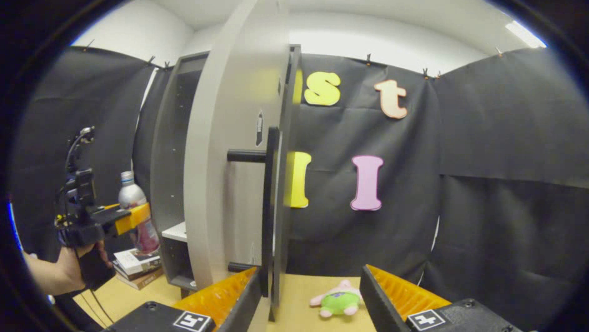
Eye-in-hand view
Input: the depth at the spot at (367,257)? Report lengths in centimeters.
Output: 82.7
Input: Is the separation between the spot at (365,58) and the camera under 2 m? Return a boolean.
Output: True
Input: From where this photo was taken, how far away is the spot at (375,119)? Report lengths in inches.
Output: 34.9
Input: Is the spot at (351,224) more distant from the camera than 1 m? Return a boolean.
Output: False
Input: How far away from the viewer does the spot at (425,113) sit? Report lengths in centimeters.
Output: 84.0
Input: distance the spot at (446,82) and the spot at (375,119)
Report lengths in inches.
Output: 19.4
